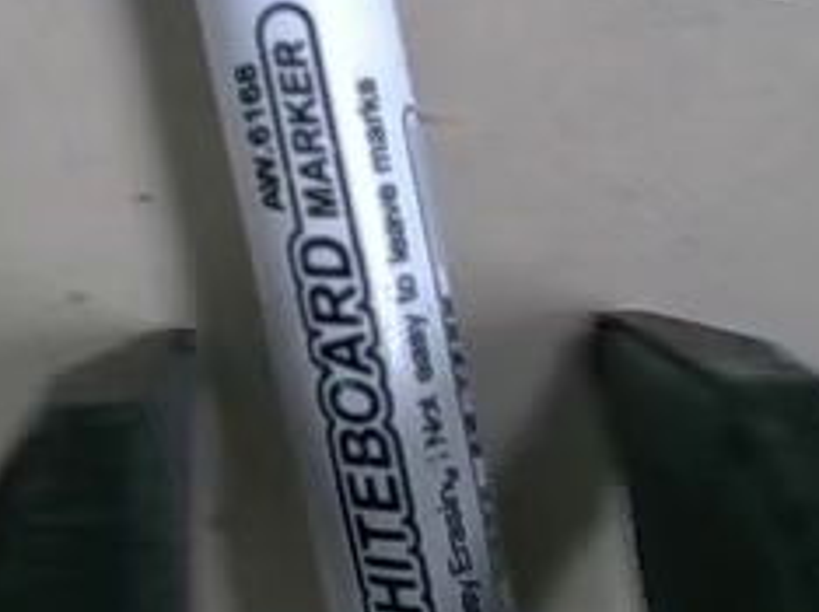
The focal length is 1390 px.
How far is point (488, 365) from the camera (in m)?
0.109
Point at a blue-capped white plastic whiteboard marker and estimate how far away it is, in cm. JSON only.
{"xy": [344, 347], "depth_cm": 10.3}
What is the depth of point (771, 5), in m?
0.108
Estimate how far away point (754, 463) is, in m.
0.081
